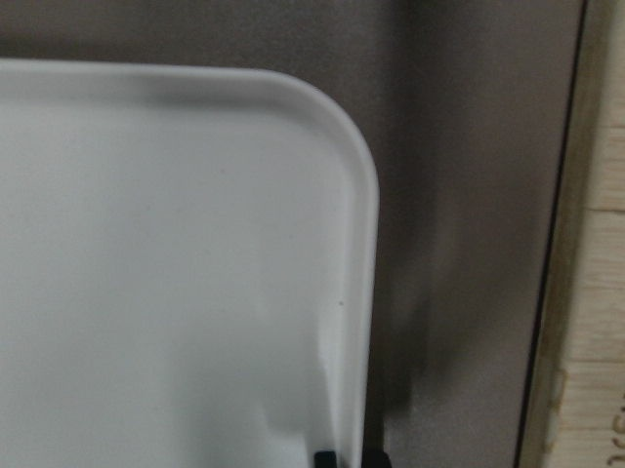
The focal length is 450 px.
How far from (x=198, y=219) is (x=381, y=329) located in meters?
0.068

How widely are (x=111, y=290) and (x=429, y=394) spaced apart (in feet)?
0.357

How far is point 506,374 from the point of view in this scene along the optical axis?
0.151 meters

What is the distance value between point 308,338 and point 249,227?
4.1 cm

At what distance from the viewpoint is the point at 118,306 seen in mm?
142

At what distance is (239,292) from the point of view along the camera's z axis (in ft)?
0.468

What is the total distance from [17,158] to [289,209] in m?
0.082

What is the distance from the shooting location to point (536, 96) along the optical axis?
0.443 feet

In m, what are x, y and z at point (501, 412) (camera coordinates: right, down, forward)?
(0.064, 0.062, 0.154)

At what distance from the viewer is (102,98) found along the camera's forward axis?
5.19 inches

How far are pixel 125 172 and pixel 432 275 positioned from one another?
3.94 inches

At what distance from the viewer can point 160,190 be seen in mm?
137

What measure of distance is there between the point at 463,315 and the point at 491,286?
13 mm

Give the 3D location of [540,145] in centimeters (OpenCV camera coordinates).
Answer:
(6.9, -2.7, 13.8)

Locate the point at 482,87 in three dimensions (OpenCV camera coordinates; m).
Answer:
(0.050, -0.043, 0.134)

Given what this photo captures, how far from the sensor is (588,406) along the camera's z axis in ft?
0.448

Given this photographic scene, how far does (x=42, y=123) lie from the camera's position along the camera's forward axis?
5.23 inches

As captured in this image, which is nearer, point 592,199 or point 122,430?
point 592,199

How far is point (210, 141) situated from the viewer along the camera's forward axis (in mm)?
135

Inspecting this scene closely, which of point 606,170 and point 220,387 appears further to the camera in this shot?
point 220,387

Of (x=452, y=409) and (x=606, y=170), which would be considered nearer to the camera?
(x=606, y=170)
